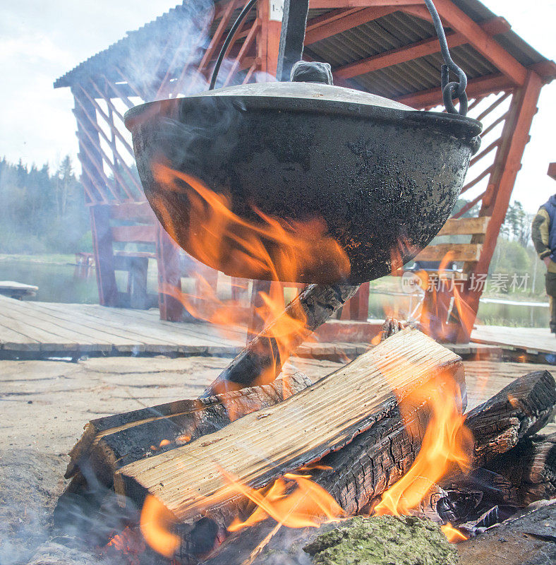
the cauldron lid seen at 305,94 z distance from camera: 70.8 cm.
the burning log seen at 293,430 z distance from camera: 81.6 cm.
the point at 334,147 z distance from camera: 67.6 cm.
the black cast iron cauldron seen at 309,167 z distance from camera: 68.0 cm.
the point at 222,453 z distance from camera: 78.5 cm.
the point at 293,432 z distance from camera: 81.2 cm.
